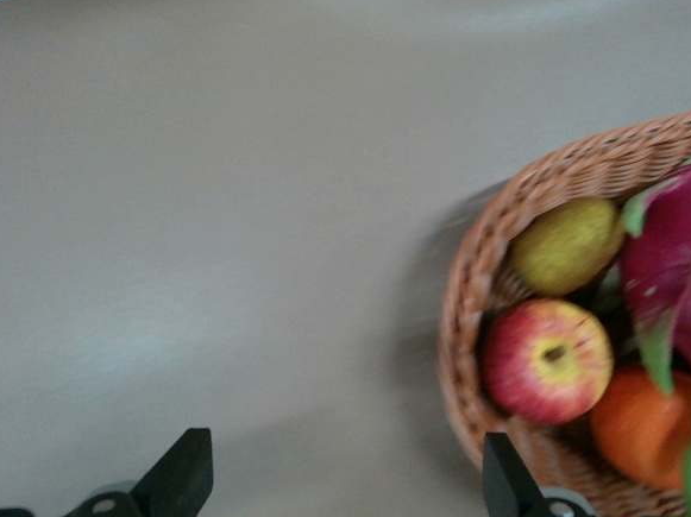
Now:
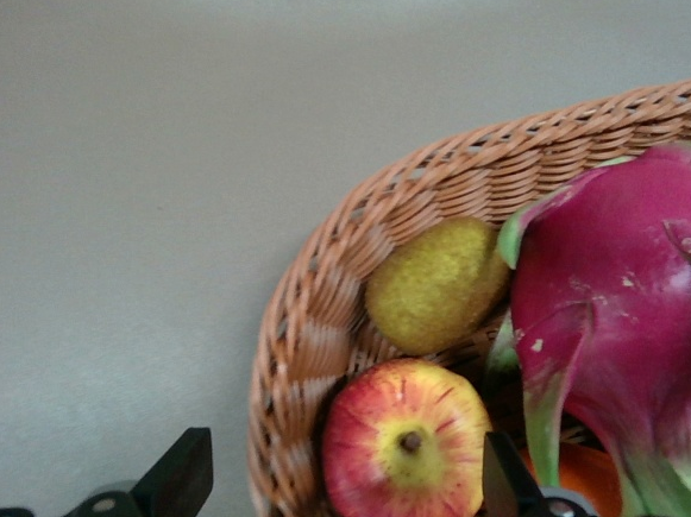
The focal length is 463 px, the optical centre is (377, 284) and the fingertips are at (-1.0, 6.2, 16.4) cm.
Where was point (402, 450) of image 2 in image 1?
[548, 359]
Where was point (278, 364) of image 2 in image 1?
[464, 299]
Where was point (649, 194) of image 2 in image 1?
out of view
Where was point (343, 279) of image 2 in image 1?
[501, 241]
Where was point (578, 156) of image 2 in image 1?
[680, 151]
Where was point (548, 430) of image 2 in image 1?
[662, 346]
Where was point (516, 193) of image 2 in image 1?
[625, 178]
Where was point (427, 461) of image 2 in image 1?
[567, 367]
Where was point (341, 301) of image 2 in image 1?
[497, 256]
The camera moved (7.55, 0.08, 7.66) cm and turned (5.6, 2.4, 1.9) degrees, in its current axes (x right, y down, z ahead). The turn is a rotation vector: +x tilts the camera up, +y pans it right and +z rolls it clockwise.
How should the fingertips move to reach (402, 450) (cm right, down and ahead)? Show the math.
In image 1: (548, 359)
Lens distortion: small
Without the rotation = (548, 359) rotated by (-5.6, -2.4, -1.9) degrees = (533, 399)
Shift in x = 533 - 402 = 131 px
Pixels from centre = 533 - 377 = 156 px
Depth = (focal length * move right - pixels from centre * move ahead) / shift = (463 * 7.55 - 156 * 7.66) / 131 = (3495.65 - 1194.96) / 131 = 2300.69 / 131 = 17.6 cm
Right of the camera = (x - centre x) * depth / focal length = (402 - 377) * 17.6 / 463 = 1.0 cm
Down from the camera = (y - centre y) * depth / focal length = (450 - 284) * 17.6 / 463 = 6.3 cm
From the fingertips = (right, down, depth) - fingertips = (1.0, 6.3, 17.6) - (-1.0, 6.2, 16.4) = (2.0, 0.1, 1.2) cm
Would closing now pinch that exact spot? maybe
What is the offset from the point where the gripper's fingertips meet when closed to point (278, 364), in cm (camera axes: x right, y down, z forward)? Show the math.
In image 1: (464, 299)
Lens distortion: small
Without the rotation = (464, 299) rotated by (-5.6, -2.4, -1.9) degrees = (446, 342)
Shift in x = 446 - 278 = 168 px
Pixels from centre = 446 - 377 = 69 px
Depth = (focal length * move right - pixels from centre * move ahead) / shift = (463 * 7.55 - 69 * 7.66) / 168 = (3495.65 - 528.54) / 168 = 2967.11 / 168 = 17.7 cm
Right of the camera = (x - centre x) * depth / focal length = (278 - 377) * 17.7 / 463 = -3.8 cm
Down from the camera = (y - centre y) * depth / focal length = (364 - 284) * 17.7 / 463 = 3.1 cm
From the fingertips = (right, down, depth) - fingertips = (-3.8, 3.1, 17.7) - (-1.0, 6.2, 16.4) = (-2.8, -3.1, 1.3) cm
Would closing now pinch that exact spot? no
